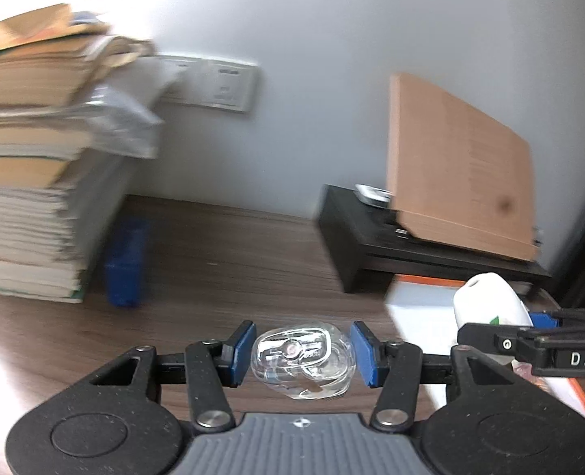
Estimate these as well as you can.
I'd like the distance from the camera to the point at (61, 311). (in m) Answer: approximately 0.24m
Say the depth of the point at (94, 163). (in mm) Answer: approximately 248mm
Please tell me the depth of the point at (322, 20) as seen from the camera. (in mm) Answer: approximately 397mm
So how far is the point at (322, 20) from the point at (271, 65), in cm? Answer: approximately 12cm
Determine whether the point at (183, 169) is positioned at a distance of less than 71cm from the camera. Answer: yes
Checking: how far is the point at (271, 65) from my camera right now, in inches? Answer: approximately 17in
